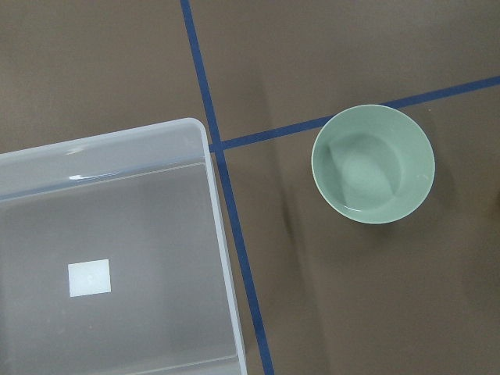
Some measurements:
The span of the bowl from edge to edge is 12.0 cm.
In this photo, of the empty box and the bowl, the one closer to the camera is the empty box.
